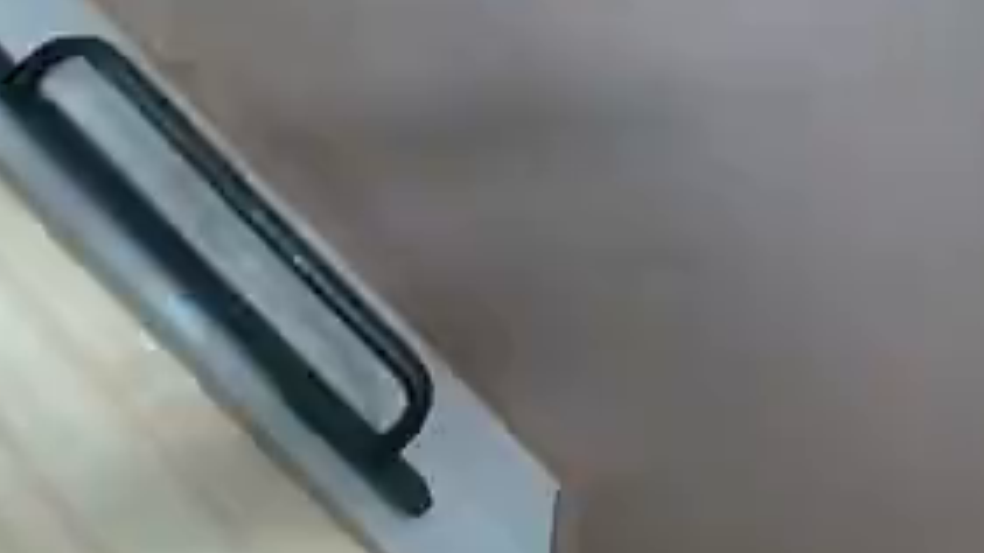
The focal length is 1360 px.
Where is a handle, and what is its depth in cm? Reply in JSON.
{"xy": [365, 446], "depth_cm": 41.7}
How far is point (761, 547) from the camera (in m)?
0.604
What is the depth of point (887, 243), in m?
0.582
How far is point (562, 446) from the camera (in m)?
0.596
